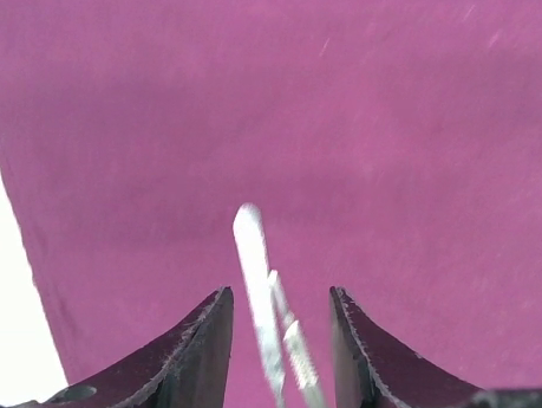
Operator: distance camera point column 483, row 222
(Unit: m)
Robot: ~0.212 m
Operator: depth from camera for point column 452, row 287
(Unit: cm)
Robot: ~22.3 cm
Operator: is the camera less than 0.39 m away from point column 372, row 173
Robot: Yes
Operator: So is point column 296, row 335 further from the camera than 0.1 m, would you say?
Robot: Yes
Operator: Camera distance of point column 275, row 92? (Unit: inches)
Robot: ~8.0 in
